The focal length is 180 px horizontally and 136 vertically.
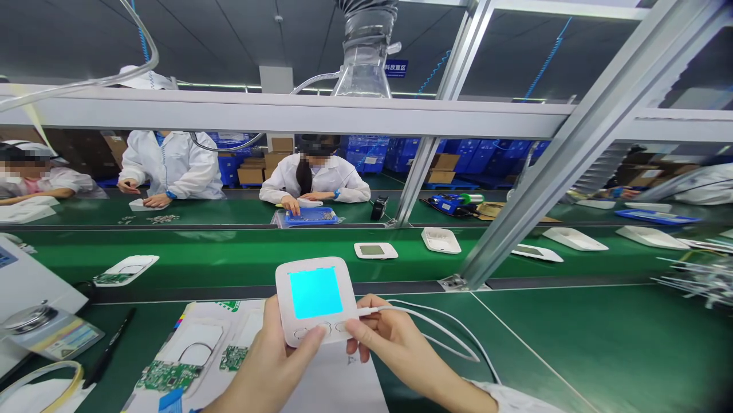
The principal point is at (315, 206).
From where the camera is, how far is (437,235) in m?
0.70

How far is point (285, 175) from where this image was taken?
1.00 meters

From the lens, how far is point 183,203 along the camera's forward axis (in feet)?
3.51

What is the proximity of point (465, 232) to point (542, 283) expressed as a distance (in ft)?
1.82

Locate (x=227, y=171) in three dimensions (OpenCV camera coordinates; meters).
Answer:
(-1.619, -0.860, 3.353)

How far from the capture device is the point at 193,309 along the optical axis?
38.9 centimetres

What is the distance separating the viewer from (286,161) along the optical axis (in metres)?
0.96

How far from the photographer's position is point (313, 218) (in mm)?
802

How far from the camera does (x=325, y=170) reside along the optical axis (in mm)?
981

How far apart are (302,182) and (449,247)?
0.74 m

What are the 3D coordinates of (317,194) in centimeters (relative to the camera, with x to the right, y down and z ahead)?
(0.9, -9.3, 98.8)

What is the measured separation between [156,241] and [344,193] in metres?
1.46

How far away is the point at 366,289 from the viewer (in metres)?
0.48

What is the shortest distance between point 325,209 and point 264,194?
33.6 cm

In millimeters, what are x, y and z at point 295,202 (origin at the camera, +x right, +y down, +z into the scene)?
(-87, -26, 802)

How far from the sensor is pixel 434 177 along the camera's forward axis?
3.82 metres
